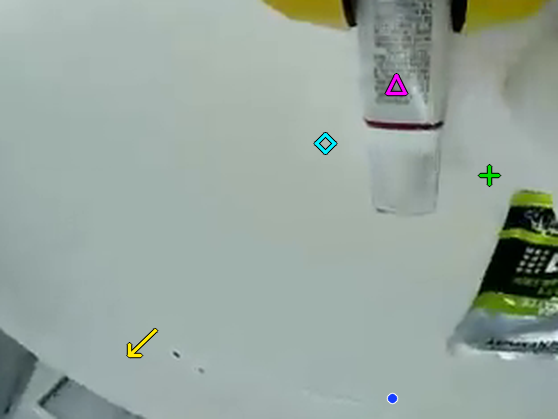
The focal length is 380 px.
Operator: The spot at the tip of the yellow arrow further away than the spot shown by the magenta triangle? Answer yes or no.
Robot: yes
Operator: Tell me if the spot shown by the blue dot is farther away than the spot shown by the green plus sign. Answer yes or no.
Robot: yes
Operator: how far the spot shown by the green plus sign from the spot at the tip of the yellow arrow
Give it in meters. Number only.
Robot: 0.467
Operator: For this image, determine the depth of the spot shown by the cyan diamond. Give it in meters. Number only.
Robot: 0.166
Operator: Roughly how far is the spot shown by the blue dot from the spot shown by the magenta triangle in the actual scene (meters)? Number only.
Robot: 0.336
